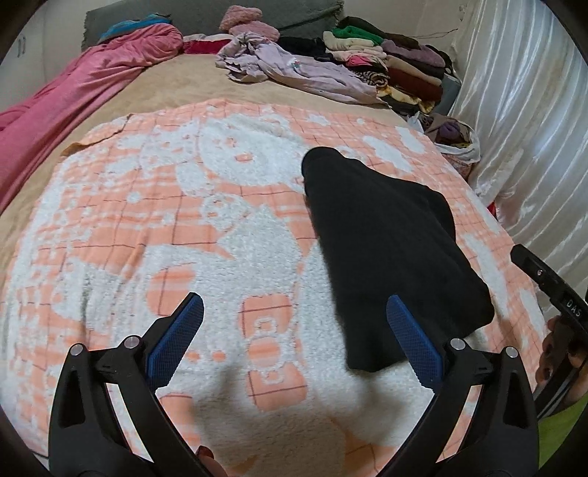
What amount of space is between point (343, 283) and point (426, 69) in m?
1.87

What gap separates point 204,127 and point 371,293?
0.39 meters

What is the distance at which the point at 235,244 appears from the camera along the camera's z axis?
232 millimetres

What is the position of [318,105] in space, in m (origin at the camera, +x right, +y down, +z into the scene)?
(0.072, -0.363, 0.563)

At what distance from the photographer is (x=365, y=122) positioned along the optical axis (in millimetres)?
545

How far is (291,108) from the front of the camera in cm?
49.6

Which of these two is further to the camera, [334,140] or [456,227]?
[334,140]

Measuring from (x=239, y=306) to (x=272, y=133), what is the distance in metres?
0.32

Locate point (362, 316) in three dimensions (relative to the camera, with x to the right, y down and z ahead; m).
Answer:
(0.060, 0.071, 0.179)

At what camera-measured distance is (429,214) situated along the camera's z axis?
9.93 inches

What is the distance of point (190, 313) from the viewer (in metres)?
0.09

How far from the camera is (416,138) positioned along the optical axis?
0.57 meters

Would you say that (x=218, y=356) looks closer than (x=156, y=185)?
Yes

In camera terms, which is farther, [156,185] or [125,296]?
[156,185]

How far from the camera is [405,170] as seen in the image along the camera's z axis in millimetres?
411

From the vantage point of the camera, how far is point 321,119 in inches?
19.29

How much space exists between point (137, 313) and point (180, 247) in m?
0.08

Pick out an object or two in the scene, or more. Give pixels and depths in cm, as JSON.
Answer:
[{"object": "fluffy orange-and-white checked blanket", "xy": [206, 235], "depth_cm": 22.9}]
